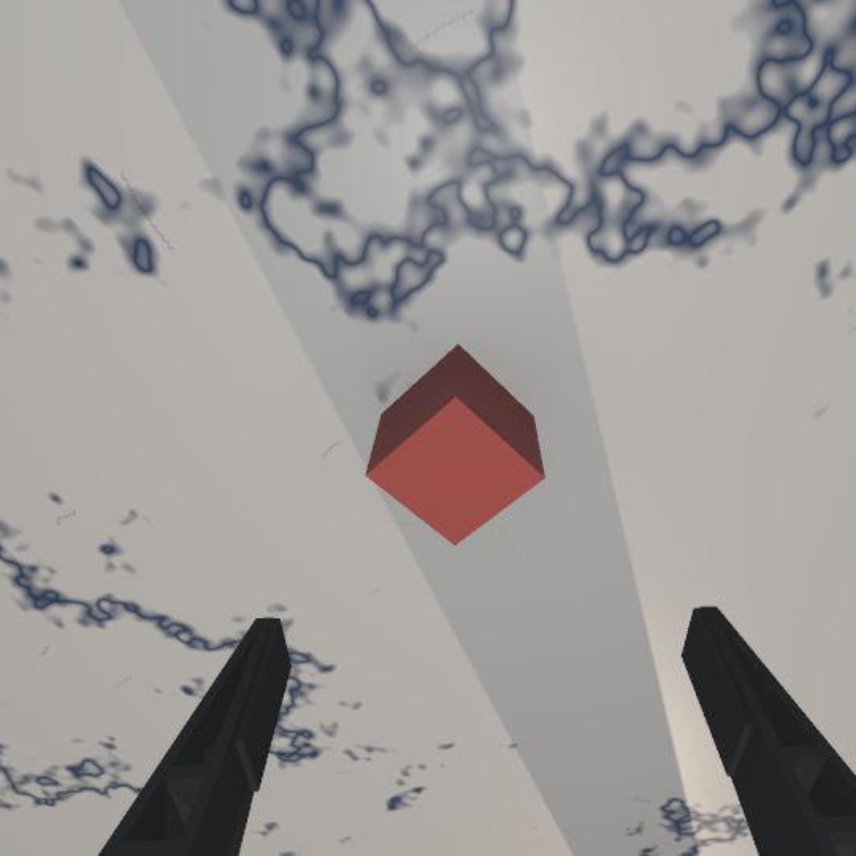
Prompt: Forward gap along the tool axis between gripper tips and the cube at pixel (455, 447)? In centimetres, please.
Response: Looks like 4.8 centimetres.

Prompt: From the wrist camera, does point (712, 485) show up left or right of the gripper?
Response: Hmm, right.

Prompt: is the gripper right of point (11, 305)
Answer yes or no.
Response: yes

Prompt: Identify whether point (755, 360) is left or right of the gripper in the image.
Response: Right.

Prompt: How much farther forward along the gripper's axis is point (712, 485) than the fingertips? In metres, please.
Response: Point (712, 485) is 0.078 metres ahead.

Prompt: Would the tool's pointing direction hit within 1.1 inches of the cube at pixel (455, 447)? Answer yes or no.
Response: yes

